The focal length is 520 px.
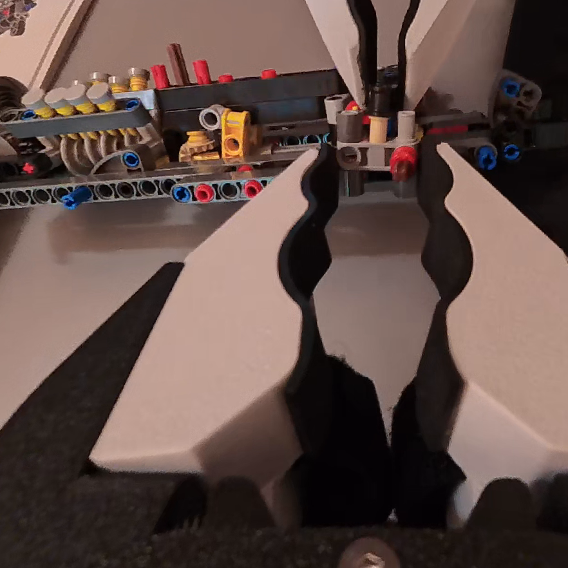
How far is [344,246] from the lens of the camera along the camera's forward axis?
0.674 ft

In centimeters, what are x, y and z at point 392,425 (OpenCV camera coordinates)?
(3.9, 4.7, 18.1)

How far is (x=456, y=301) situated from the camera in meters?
0.08

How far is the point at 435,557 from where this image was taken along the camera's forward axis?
0.05 meters

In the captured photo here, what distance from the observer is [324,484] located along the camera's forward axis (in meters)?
0.18

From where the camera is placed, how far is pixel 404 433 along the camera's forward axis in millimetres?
176

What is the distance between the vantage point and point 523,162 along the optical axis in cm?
17.4

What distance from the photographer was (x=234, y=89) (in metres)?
0.18

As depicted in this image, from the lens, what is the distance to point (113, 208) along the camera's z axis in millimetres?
243

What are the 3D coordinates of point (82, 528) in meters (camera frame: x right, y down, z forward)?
(-0.020, 0.026, 0.066)

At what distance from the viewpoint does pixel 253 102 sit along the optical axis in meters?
0.18
